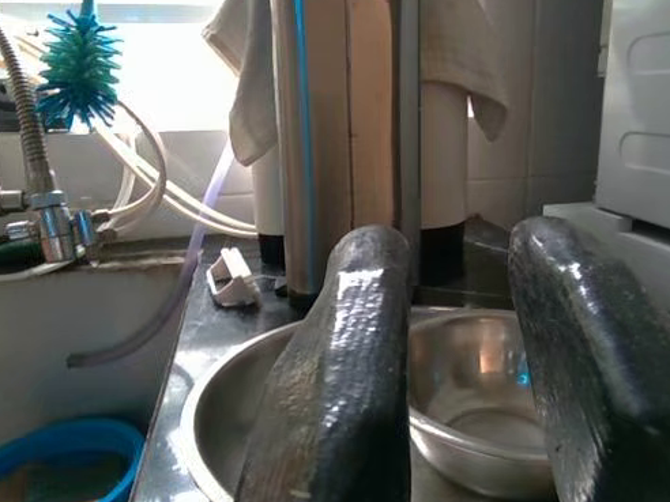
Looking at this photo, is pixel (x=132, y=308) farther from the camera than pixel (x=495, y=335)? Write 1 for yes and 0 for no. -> 1
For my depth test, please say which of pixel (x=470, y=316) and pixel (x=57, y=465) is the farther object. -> Pixel (x=57, y=465).
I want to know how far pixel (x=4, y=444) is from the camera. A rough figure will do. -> 570 millimeters.
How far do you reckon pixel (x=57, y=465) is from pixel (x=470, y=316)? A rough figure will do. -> 495 millimeters.
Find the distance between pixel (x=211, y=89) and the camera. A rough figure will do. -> 592 millimeters.
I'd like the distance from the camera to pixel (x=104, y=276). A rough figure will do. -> 568 millimeters.
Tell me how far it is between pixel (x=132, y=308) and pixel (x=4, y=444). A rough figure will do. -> 183 millimeters.
